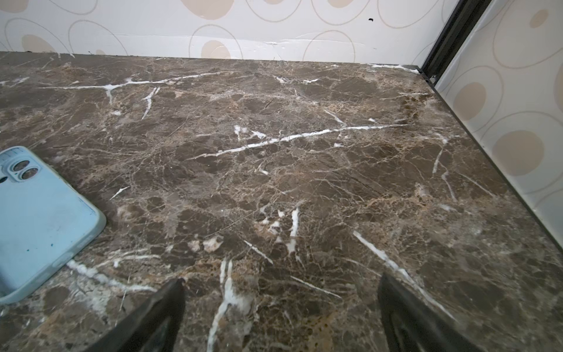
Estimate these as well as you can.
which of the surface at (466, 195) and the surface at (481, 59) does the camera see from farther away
the surface at (481, 59)
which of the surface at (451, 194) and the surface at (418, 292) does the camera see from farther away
the surface at (451, 194)
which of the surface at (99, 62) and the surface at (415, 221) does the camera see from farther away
the surface at (99, 62)
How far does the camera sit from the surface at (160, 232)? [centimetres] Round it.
17 cm
